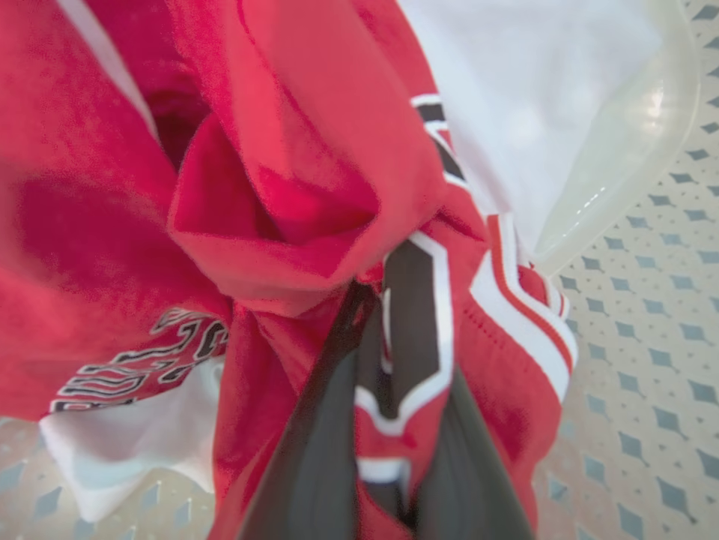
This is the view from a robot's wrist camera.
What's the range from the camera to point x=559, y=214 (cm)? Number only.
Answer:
17.3
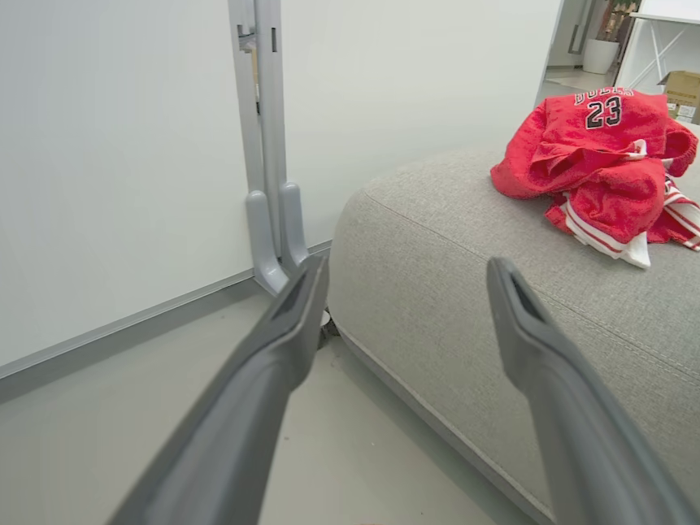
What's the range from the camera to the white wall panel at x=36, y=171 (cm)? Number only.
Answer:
51.8
